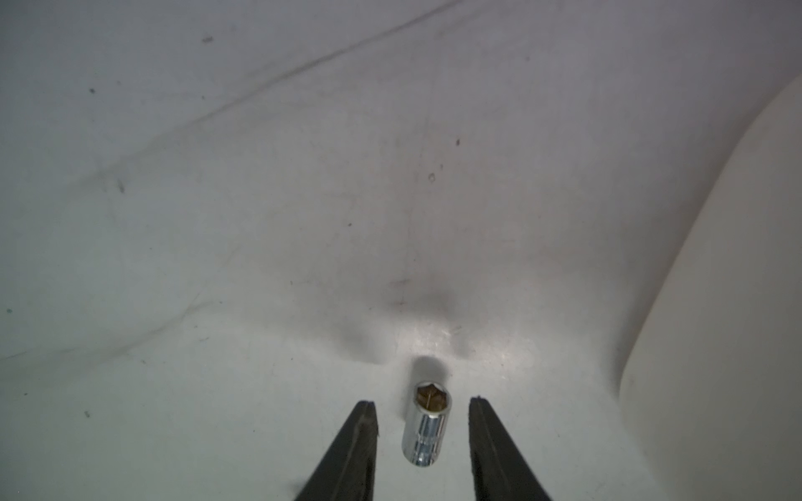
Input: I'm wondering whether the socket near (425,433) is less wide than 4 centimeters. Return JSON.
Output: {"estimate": true}
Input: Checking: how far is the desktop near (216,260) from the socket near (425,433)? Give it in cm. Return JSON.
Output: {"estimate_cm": 9.5}
